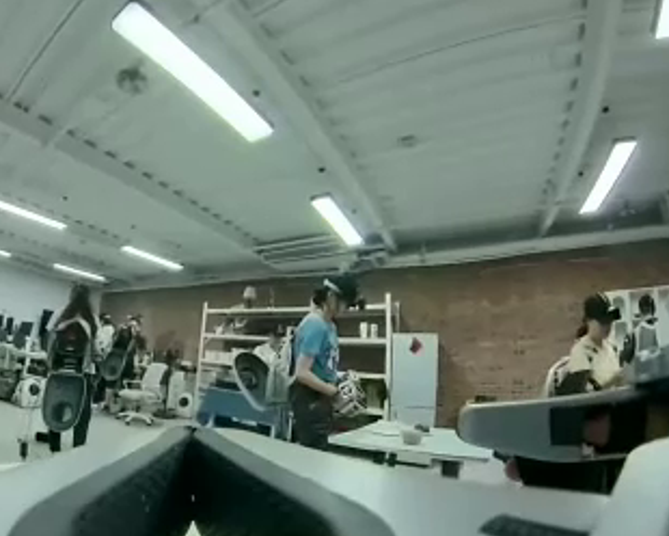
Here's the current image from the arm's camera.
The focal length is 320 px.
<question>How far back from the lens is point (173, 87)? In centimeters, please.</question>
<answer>Depth: 196.7 cm.</answer>
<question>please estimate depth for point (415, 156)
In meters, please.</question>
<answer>Its depth is about 3.146 m.</answer>
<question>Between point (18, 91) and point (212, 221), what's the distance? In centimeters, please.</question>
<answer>The distance is about 273.9 cm.</answer>
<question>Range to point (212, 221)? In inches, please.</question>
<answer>158.2 in from the camera.</answer>
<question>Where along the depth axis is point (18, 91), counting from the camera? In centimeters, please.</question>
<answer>Close to 150.7 cm.</answer>
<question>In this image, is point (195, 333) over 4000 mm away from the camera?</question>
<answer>Yes</answer>
